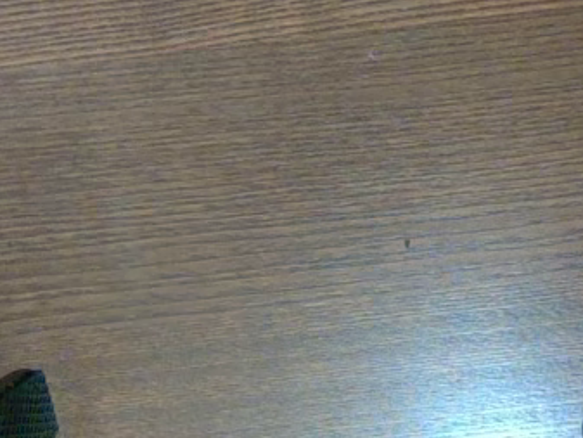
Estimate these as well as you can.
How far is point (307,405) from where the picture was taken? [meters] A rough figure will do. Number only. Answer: 0.24
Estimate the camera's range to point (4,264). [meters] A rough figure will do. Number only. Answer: 0.23
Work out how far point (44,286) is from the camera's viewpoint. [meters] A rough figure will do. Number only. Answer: 0.23
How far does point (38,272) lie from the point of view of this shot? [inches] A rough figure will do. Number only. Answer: 9
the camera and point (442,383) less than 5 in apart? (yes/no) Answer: no
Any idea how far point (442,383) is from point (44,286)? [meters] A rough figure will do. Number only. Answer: 0.17
